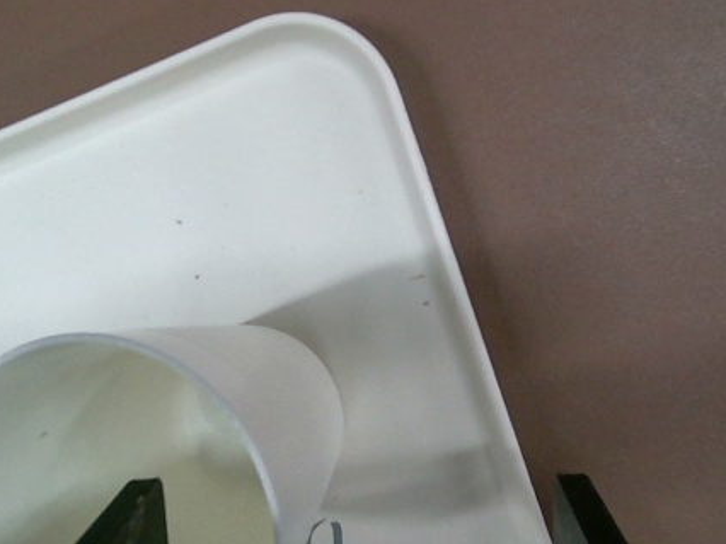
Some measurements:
1. Measure the straight-line distance from pixel x=443, y=52 to pixel x=622, y=4.
A) 5 centimetres
B) 3 centimetres
A)
2. Roughly how far is pixel x=587, y=193 from pixel x=309, y=147 in the actual scene?
A) 5 centimetres
B) 8 centimetres
B)
3. How much distance lies between pixel x=549, y=481 and pixel x=334, y=377, point to point?
A) 7 centimetres
B) 11 centimetres
A)
